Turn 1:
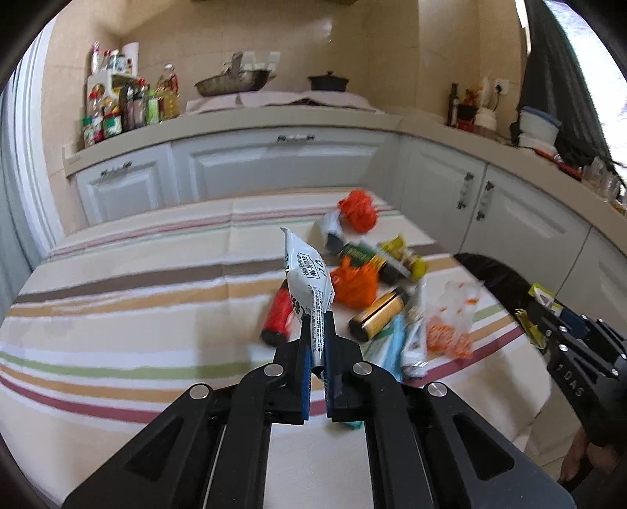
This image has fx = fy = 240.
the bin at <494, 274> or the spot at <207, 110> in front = the bin at <494, 274>
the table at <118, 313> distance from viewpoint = 19.3 cm
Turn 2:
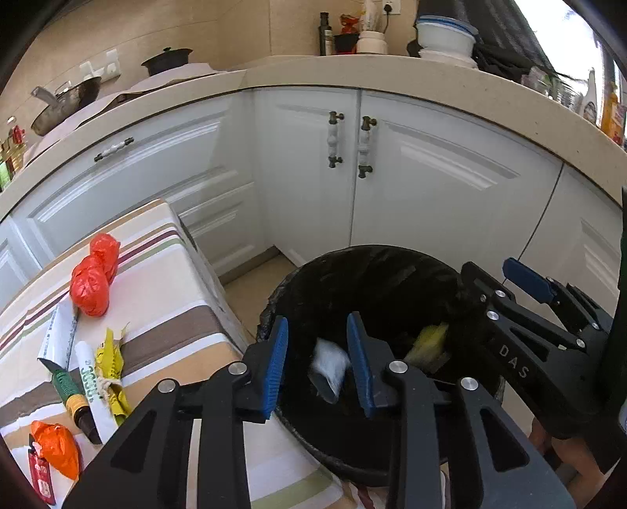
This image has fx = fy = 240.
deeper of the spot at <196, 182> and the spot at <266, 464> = the spot at <196, 182>
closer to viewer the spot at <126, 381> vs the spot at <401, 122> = the spot at <126, 381>
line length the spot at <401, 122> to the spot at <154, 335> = 41.9 cm
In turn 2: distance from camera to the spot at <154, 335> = 14.5 cm
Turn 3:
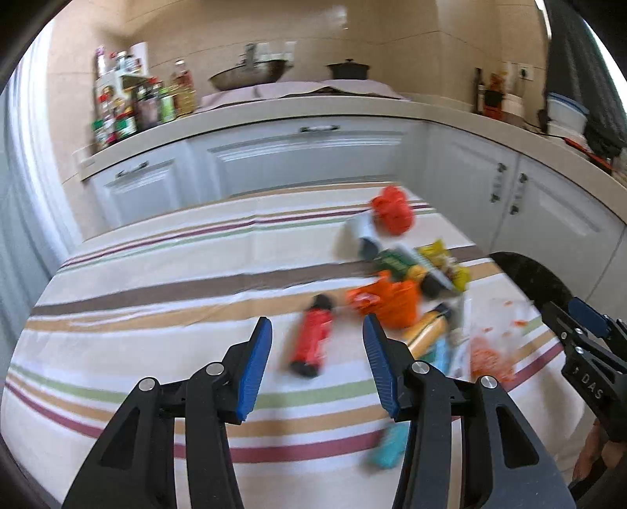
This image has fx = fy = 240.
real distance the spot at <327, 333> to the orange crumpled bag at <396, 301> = 6.0 cm
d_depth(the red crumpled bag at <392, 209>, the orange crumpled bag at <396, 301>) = 10.8 cm
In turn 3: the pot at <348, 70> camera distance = 74.6 cm
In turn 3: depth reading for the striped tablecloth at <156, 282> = 25.2 cm
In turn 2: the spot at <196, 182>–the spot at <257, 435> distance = 70.2 cm
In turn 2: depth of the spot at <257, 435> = 10.4 cm
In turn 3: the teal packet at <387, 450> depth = 10.7 cm
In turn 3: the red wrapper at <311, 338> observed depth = 16.9 cm
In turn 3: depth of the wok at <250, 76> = 63.6 cm
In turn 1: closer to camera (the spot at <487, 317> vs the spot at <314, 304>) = the spot at <314, 304>
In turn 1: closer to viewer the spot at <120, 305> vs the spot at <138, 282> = the spot at <120, 305>
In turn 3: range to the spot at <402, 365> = 8.1 cm
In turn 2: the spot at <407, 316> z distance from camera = 34.3 cm
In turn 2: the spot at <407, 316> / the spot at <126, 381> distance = 35.7 cm
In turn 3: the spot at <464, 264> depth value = 25.5 cm
